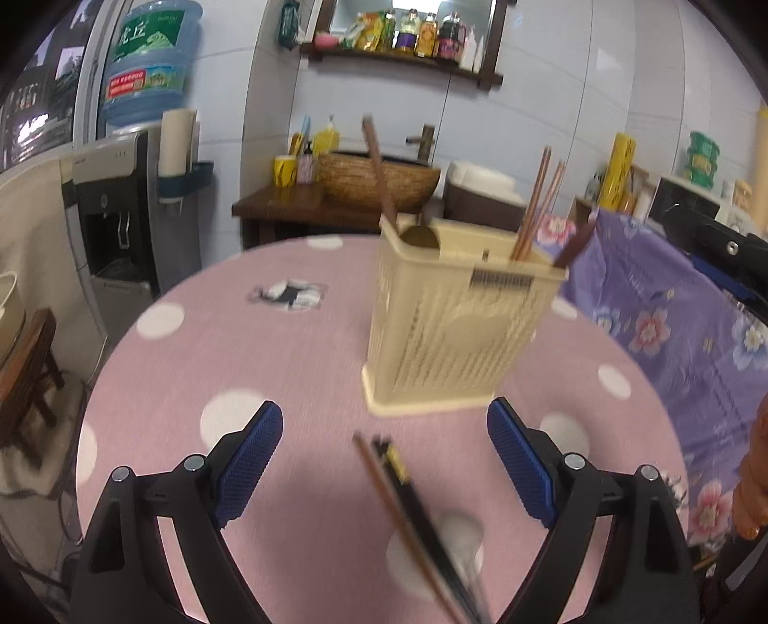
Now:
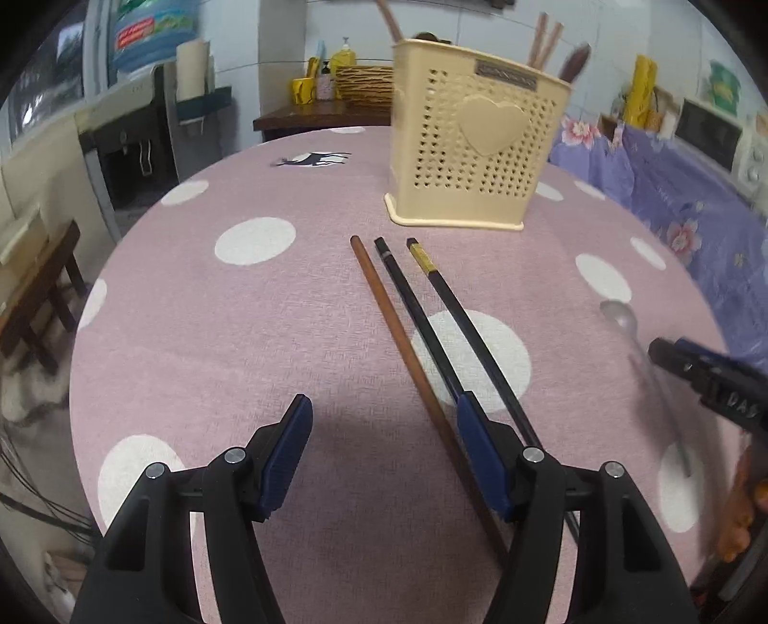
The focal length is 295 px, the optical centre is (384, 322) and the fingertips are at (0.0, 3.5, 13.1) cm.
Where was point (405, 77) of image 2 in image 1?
[394, 286]
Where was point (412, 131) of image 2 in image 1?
[396, 337]
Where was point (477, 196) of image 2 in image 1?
[454, 383]
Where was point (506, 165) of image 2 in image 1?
[485, 355]
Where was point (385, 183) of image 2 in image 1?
[362, 348]
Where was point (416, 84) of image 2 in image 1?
[406, 297]
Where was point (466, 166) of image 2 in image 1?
[446, 363]
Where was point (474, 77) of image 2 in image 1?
[466, 288]
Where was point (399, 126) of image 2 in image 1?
[381, 326]
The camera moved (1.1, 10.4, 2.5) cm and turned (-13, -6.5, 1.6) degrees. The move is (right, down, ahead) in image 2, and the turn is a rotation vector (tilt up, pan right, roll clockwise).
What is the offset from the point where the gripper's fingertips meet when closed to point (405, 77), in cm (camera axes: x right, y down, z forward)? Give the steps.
In image 1: (394, 286)
Lens distortion: too large to triangulate
Depth by eye ≈ 15.1 cm
Right of the camera ≈ 1.4 cm
Down from the camera ≈ -16.9 cm
From the fingertips = (right, down, depth) - fingertips = (1.4, -16.9, 15.1) - (0.0, 3.5, 13.1) = (1.4, -20.4, 2.0) cm
Between the fingers? no
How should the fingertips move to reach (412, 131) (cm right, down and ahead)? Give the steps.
In image 1: (396, 337)
Lens distortion: too large to triangulate
Depth by eye ≈ 17.9 cm
Right of the camera ≈ 2.0 cm
Down from the camera ≈ -13.7 cm
From the fingertips = (right, down, depth) - fingertips = (2.0, -13.7, 17.9) - (0.0, 3.5, 13.1) = (2.0, -17.2, 4.8) cm
Between the fingers? no
